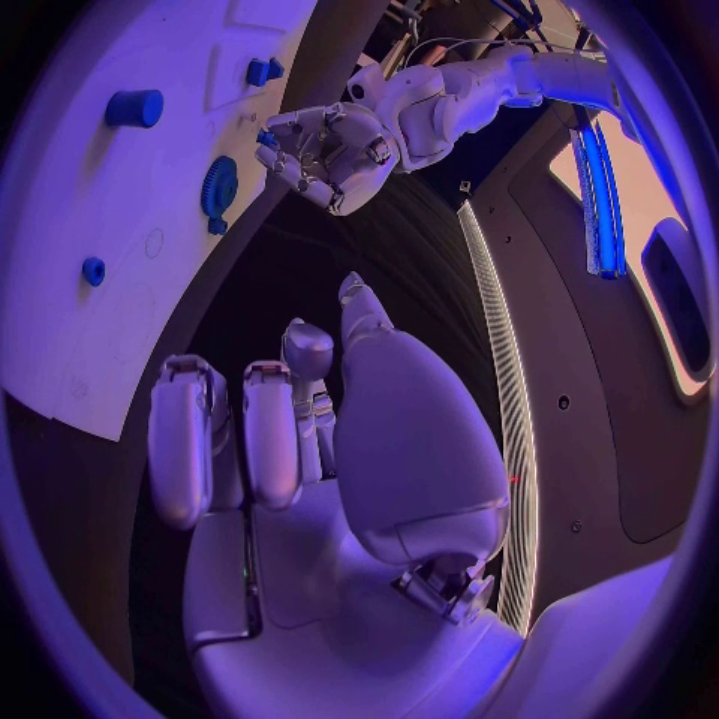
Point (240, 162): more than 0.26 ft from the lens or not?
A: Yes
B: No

A: Yes

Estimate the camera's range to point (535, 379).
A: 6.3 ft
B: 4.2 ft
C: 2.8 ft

B: 4.2 ft

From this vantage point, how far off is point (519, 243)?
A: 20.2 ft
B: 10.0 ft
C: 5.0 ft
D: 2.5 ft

C: 5.0 ft

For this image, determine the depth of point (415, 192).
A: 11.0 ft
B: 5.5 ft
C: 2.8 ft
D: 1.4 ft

B: 5.5 ft

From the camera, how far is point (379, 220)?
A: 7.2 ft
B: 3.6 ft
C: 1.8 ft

B: 3.6 ft

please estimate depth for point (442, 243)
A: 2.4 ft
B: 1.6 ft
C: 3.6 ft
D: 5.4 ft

D: 5.4 ft

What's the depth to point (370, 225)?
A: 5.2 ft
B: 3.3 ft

B: 3.3 ft

